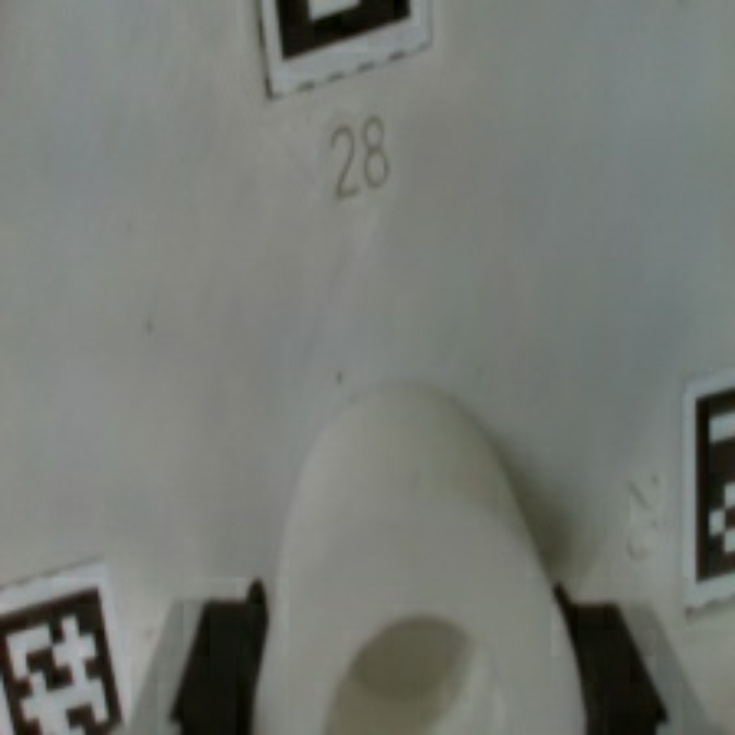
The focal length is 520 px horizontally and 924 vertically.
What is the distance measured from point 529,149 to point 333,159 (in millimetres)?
32

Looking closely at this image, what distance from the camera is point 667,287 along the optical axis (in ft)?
0.287

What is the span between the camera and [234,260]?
8.5 cm

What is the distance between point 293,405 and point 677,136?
67 millimetres

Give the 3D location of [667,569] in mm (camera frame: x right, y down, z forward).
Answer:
(55, 22, 96)

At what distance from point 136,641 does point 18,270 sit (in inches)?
1.64

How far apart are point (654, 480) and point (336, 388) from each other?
2.27 inches

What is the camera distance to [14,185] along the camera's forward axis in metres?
0.082

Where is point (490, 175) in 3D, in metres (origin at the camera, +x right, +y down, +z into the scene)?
(0.019, -0.017, 0.084)

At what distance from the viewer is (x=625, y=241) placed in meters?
0.086

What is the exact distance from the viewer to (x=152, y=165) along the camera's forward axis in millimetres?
82

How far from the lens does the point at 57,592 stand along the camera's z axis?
0.094 m

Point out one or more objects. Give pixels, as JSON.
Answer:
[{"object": "central hub", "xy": [401, 543]}]

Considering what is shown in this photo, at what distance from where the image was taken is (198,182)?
0.272 feet

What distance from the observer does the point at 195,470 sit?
9.1 centimetres
